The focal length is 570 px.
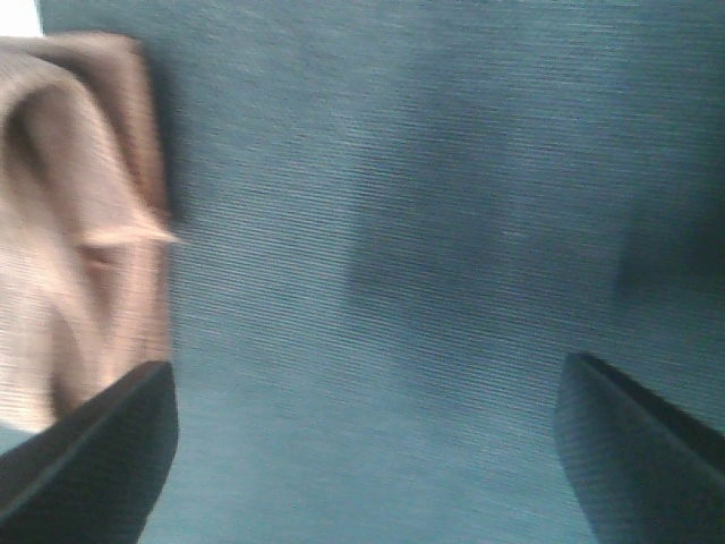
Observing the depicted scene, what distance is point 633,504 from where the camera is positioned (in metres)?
0.092

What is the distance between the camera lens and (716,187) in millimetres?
146

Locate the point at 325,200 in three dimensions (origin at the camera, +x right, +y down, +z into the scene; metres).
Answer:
(-0.012, -0.017, 0.179)

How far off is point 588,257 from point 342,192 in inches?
2.93

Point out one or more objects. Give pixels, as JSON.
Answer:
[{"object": "towel", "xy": [68, 227]}]

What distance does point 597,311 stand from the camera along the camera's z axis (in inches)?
6.32

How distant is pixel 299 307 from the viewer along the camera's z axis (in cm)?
19.0

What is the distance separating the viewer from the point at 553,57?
0.504 ft

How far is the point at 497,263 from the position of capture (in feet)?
0.550

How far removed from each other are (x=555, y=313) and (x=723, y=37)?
0.267 feet

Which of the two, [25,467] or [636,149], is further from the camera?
[636,149]

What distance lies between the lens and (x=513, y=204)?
0.163 meters

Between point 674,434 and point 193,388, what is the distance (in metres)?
0.167

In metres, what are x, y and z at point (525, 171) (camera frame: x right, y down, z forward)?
(0.046, -0.023, 0.161)

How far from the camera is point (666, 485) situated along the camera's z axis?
83mm

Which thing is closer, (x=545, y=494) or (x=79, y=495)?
(x=79, y=495)

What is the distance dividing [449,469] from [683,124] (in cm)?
12.1
